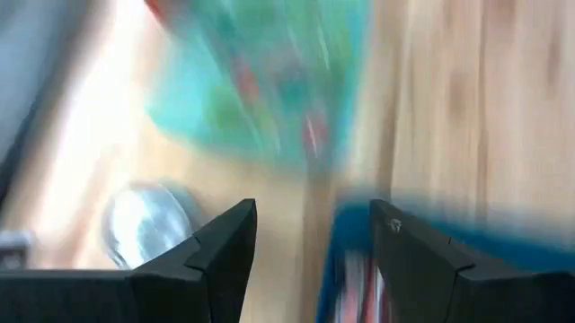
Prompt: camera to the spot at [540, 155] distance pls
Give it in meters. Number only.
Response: 0.302

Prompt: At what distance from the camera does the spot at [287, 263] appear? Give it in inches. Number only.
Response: 11.4

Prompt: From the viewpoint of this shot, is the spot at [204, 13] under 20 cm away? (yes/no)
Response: no

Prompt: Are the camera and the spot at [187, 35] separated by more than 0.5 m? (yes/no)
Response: no

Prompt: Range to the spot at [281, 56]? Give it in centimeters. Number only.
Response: 33.9

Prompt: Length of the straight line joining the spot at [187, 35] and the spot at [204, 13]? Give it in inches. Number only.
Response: 1.3

